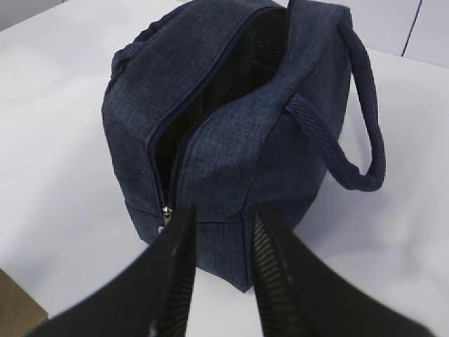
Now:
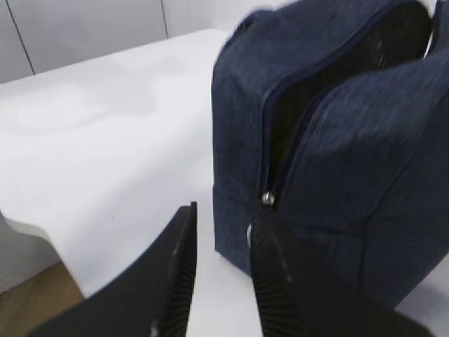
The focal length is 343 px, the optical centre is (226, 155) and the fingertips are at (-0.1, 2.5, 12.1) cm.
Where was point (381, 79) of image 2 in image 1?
[230, 118]
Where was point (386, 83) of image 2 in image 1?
[234, 121]
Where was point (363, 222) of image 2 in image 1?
[237, 214]
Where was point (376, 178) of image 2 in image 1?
[236, 191]
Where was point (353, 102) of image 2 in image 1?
[212, 140]
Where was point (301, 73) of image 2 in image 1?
[173, 113]
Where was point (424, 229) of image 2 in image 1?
[283, 206]
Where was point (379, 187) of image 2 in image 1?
[240, 195]
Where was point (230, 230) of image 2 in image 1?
[146, 230]
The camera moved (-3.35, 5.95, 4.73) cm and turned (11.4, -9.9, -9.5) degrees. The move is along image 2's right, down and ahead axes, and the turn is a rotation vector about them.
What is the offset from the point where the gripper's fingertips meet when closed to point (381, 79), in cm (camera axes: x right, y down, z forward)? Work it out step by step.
In image 1: (230, 118)
Lens distortion: small
With the camera's turn undone = (230, 118) rotated by (-11.4, 9.9, 9.5) degrees = (290, 192)
Parallax in y = 192 − 79 = 113 px
Pixels from centre = 192 − 155 = 37 px
Depth = (focal length × move down − pixels from centre × move ahead) / parallax = (343 × 5.95 − 37 × 4.73) / 113 = (2040.85 − 175.01) / 113 = 1865.84 / 113 = 16.5 cm
Right of the camera = (x − centre x) × depth / focal length = (381 − 226) × 16.5 / 343 = 7.5 cm
Down from the camera = (y − centre y) × depth / focal length = (79 − 155) × 16.5 / 343 = -3.7 cm
From the fingertips = (right, down, depth) − fingertips = (7.5, -3.7, 16.5) − (-0.1, 2.5, 12.1) = (7.6, -6.2, 4.4) cm
Between the fingers? no
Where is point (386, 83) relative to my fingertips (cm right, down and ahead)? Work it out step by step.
In image 1: (234, 121)
Lens distortion: small
With the camera's turn undone = (234, 121) rotated by (-11.4, 9.9, 9.5) degrees = (294, 196)
Parallax in y = 196 − 83 = 113 px
Pixels from centre = 196 − 155 = 41 px
Depth = (focal length × move down − pixels from centre × move ahead) / parallax = (343 × 5.95 − 41 × 4.73) / 113 = (2040.85 − 193.93) / 113 = 1846.92 / 113 = 16.3 cm
Right of the camera = (x − centre x) × depth / focal length = (386 − 226) × 16.3 / 343 = 7.6 cm
Down from the camera = (y − centre y) × depth / focal length = (83 − 155) × 16.3 / 343 = -3.4 cm
From the fingertips = (right, down, depth) − fingertips = (7.6, -3.4, 16.3) − (-0.1, 2.5, 12.1) = (7.7, -5.9, 4.2) cm
Between the fingers? no
